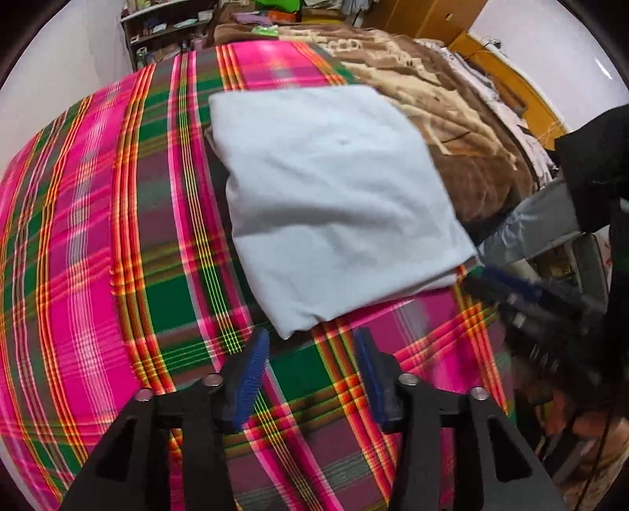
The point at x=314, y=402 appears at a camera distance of 16.9 centimeters.
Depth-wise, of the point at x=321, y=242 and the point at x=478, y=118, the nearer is the point at x=321, y=242.
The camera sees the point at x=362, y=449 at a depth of 16.1 centimeters.
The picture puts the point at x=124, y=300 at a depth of 15.8 centimeters.
